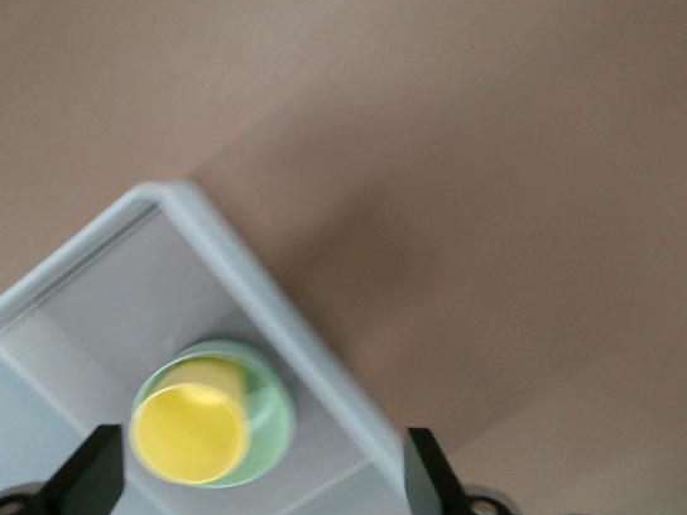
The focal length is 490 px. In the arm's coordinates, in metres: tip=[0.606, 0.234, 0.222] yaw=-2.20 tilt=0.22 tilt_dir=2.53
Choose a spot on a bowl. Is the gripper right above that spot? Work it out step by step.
Bowl: at (267, 414)
Spot straight below the gripper: (281, 244)
Offset right in the image ≈ -0.013 m
Offset up in the image ≈ -0.121 m
Image right, in the arm's axes = (cos(yaw), sin(yaw)) = (cos(-2.20), sin(-2.20)) = (-0.589, -0.808)
Image up, in the arm's axes = (-sin(yaw), cos(yaw)) = (0.808, -0.589)
Move = offset right × image right + offset up × image up = -0.013 × (-0.589, -0.808) + (-0.121) × (0.808, -0.589) = (-0.090, 0.082) m
Target = tip + move = (0.606, 0.234) + (-0.090, 0.082) = (0.516, 0.316) m
Distance to move = √((-0.090)² + 0.082²) = 0.122 m
Lined up (within 0.02 m)? 0.122 ≥ 0.02, so no
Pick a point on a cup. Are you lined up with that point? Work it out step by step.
Cup: at (190, 432)
Spot straight below the gripper: (281, 244)
Offset right in the image ≈ -0.061 m
Offset up in the image ≈ -0.099 m
Image right, in the arm's axes = (cos(yaw), sin(yaw)) = (cos(-2.20), sin(-2.20)) = (-0.589, -0.808)
Image up, in the arm's axes = (-sin(yaw), cos(yaw)) = (0.808, -0.589)
Move = offset right × image right + offset up × image up = -0.061 × (-0.589, -0.808) + (-0.099) × (0.808, -0.589) = (-0.044, 0.108) m
Target = tip + move = (0.606, 0.234) + (-0.044, 0.108) = (0.562, 0.342) m
Distance to move = √((-0.044)² + 0.108²) = 0.117 m
Lined up (within 0.02 m)? 0.117 ≥ 0.02, so no
